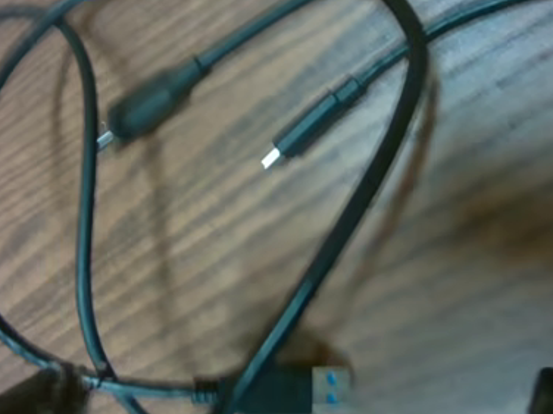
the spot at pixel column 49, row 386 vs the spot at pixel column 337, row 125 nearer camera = spot at pixel column 49, row 386
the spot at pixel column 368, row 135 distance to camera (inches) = 5.6
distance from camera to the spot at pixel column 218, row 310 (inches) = 6.7
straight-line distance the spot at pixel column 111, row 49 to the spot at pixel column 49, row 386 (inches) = 5.1
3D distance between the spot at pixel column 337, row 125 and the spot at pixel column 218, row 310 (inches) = 3.0
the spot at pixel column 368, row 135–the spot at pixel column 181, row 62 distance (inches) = 2.7
